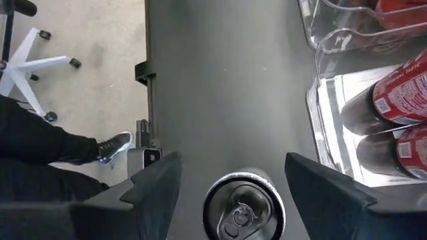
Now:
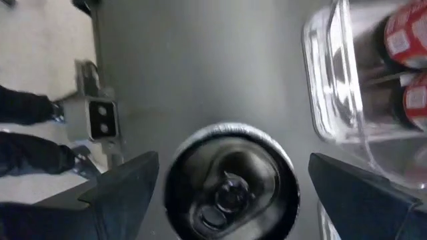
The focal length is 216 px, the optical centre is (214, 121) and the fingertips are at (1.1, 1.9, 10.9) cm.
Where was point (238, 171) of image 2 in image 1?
[246, 201]
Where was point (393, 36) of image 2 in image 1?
[378, 100]
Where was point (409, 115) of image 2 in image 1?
[403, 164]
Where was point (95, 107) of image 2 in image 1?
[148, 154]
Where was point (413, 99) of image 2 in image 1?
[403, 151]
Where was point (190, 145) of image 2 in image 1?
[217, 184]
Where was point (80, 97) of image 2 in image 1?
[138, 147]
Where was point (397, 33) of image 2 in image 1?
[380, 99]
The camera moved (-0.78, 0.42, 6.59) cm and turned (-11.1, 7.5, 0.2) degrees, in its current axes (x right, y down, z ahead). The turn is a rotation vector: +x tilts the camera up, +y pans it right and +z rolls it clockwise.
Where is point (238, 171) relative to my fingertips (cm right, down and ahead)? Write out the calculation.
Same point in image 1: (246, 201)
Lens distortion: small
With the camera's turn undone = (246, 201) rotated by (11.1, -7.5, -0.2) degrees = (217, 155)
Parallax in x = 217 - 238 = -21 px
Pixels from centre = 217 - 214 = 3 px
Depth = (focal length · move right - pixels from centre · move ahead) / parallax = (216 · (-0.78) - 3 · 6.59) / (-21) = (-168.48 - 19.77) / (-21) = -188.25 / (-21) = 9.0 cm
Right of the camera = (x - centre x) · depth / focal length = (238 - 214) · 9.0 / 216 = 1.0 cm
Down from the camera = (y - centre y) · depth / focal length = (171 - 121) · 9.0 / 216 = 2.1 cm
Offset = (right, down, depth) - fingertips = (1.0, 2.1, 9.0) - (1.1, 1.9, 10.9) = (-0.1, 0.2, -1.9) cm
Would closing now pinch that exact spot? yes
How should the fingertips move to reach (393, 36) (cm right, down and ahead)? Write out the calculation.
Same point in image 1: (378, 100)
Lens distortion: small
With the camera's turn undone = (378, 100) rotated by (11.1, -7.5, -0.2) degrees = (342, 60)
Parallax in x = 342 - 393 = -51 px
Pixels from centre = 342 - 214 = 128 px
Depth = (focal length · move right - pixels from centre · move ahead) / parallax = (216 · (-0.78) - 128 · 6.59) / (-51) = (-168.48 - 843.52) / (-51) = -1012 / (-51) = 19.8 cm
Right of the camera ≈ 16.7 cm
Down from the camera ≈ -7.9 cm
Offset = (right, down, depth) - fingertips = (16.7, -7.9, 19.8) - (1.1, 1.9, 10.9) = (15.6, -9.8, 8.9) cm
Would closing now pinch that exact spot? no
